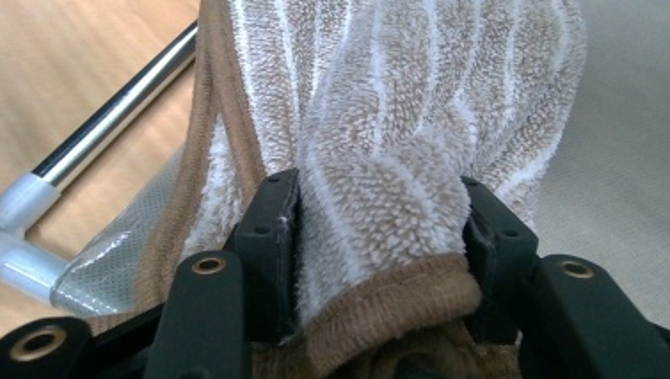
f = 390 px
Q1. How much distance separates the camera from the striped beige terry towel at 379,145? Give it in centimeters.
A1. 9.4

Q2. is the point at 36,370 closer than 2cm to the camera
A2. No

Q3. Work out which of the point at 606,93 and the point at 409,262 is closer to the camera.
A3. point at 409,262

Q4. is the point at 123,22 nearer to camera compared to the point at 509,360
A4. No

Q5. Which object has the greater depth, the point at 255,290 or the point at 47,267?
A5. point at 47,267

